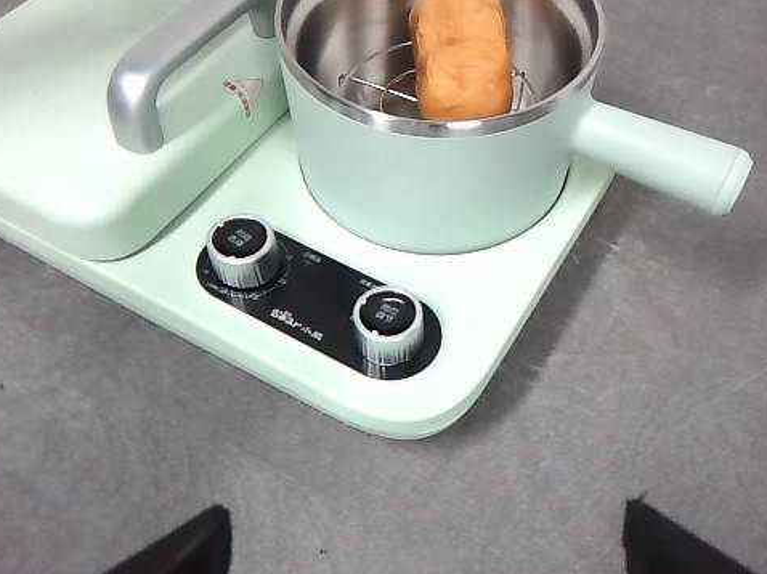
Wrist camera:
Input: Check the distance from my fingertips to the potato. Round it. Write numbers in words.
Output: Twenty-eight centimetres
